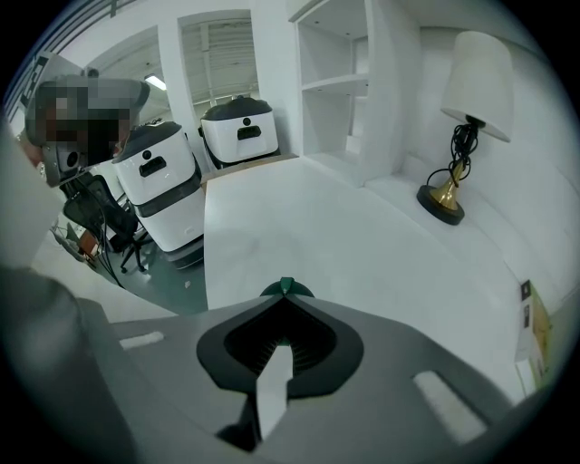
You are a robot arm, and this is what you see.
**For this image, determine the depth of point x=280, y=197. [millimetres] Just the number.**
303

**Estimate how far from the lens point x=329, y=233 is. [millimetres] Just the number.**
216

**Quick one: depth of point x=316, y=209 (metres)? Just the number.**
0.261

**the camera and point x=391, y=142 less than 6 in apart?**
Nope.

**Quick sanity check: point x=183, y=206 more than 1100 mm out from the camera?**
Nope.

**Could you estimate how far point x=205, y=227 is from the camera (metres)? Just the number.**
0.247

